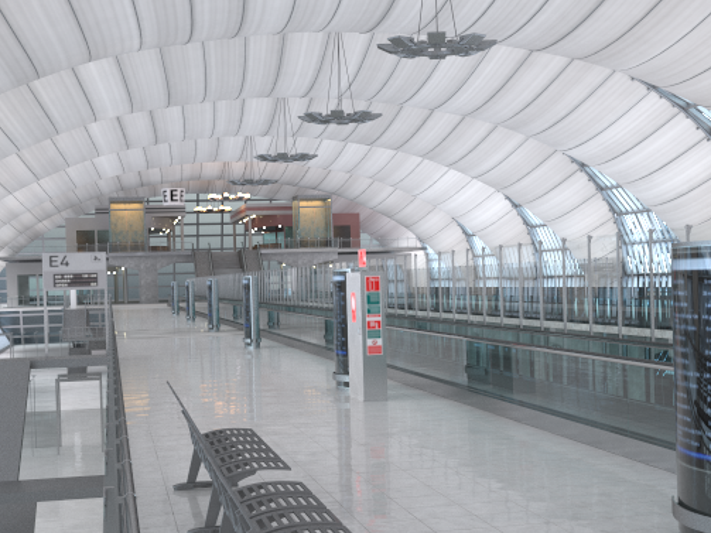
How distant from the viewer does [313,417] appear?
1567cm

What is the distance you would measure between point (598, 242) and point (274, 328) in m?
21.6

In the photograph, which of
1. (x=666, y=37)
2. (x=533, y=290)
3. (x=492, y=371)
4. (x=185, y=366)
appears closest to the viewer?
(x=492, y=371)

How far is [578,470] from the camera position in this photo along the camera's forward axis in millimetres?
10779

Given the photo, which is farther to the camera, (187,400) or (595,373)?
(187,400)

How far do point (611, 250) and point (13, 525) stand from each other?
59.9 ft

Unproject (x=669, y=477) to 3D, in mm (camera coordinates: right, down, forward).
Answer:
(2597, 1743, 10236)

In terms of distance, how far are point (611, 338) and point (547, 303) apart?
10.2 ft

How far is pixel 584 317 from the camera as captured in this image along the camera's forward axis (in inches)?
659

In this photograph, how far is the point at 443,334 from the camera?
18.0 meters

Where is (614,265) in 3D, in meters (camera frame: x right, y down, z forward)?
(3.27, -0.02, 15.69)

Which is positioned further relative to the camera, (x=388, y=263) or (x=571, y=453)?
(x=388, y=263)

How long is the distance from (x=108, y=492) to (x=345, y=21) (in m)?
47.2

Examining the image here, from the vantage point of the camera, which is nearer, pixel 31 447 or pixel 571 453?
pixel 571 453

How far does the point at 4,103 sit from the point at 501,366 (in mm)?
49701

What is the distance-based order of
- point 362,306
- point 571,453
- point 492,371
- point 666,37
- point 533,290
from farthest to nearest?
1. point 666,37
2. point 533,290
3. point 362,306
4. point 492,371
5. point 571,453

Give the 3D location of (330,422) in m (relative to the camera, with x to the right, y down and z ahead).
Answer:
(-0.30, 1.88, 15.15)

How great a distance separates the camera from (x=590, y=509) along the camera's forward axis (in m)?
8.96

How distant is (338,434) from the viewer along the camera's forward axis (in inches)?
546

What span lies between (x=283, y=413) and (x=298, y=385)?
4353 mm

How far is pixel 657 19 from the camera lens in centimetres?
4845

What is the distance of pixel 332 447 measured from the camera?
42.1ft

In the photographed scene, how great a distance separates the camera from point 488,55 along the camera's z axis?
64.1m
